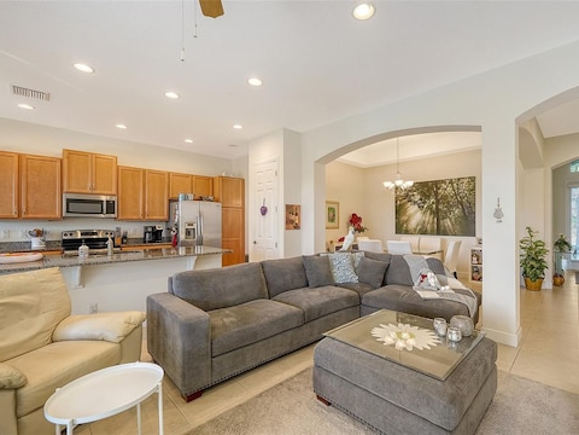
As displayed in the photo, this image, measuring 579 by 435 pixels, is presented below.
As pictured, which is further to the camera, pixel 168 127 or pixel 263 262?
pixel 168 127

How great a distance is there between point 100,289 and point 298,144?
3509 millimetres

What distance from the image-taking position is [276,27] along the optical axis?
2.31 metres

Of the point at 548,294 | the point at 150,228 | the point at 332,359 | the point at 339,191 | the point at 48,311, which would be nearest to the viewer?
the point at 332,359

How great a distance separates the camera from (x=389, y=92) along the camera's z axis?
3.37m

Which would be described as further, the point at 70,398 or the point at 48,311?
the point at 48,311

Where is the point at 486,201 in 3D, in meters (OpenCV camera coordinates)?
(2.18, -0.18, 2.77)

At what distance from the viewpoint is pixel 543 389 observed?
1.90 metres

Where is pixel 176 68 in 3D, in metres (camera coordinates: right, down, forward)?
(-1.15, -1.57, 3.05)

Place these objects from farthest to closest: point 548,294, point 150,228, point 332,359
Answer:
point 150,228
point 548,294
point 332,359

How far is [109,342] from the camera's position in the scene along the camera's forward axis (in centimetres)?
211

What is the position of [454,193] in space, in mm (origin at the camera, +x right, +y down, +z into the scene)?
(3975, -564, 6123)

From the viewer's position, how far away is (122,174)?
219 inches

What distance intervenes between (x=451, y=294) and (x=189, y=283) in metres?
2.71

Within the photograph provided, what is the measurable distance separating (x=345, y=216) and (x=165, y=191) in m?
4.47

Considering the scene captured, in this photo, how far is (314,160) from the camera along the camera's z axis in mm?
4759

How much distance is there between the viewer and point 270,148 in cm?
509

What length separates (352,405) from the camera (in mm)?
1738

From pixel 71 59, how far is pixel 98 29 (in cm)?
75

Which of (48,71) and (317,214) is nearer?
(48,71)

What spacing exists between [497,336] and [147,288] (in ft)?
13.2

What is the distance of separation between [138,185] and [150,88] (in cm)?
268

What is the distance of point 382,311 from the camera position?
8.42 ft
